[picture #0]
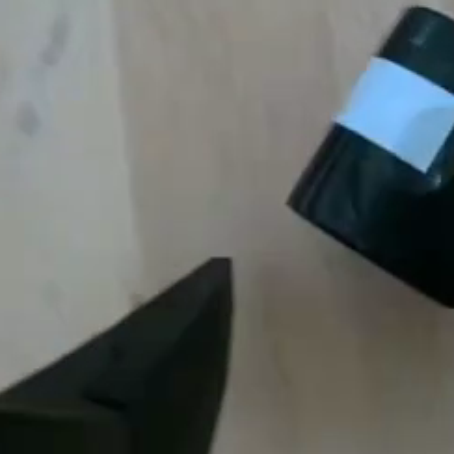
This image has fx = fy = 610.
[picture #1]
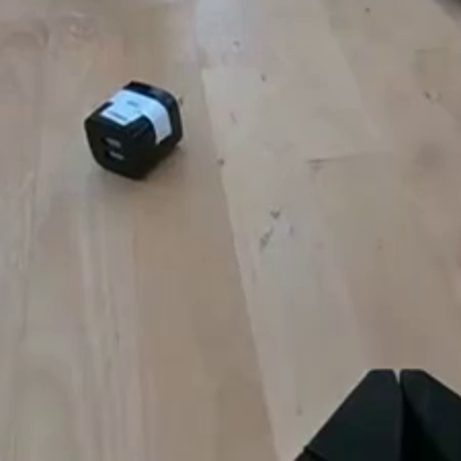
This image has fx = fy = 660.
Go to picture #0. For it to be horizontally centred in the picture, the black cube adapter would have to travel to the left.
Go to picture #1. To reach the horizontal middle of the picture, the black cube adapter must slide right.
